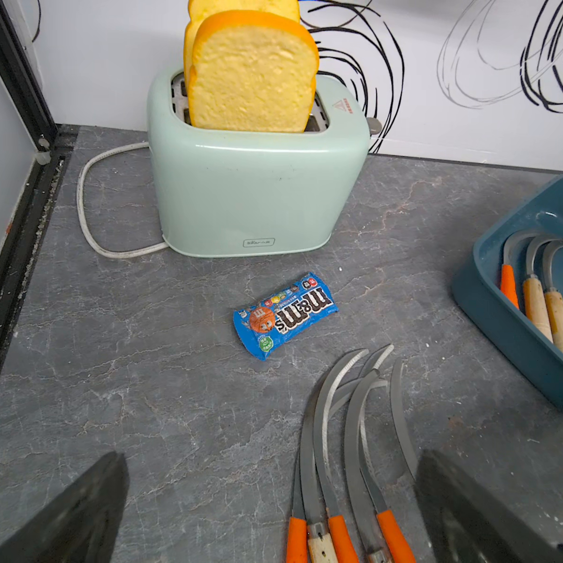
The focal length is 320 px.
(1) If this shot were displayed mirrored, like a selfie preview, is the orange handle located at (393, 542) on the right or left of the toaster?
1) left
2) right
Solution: 1) left
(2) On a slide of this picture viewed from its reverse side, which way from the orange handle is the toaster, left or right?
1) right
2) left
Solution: 1) right
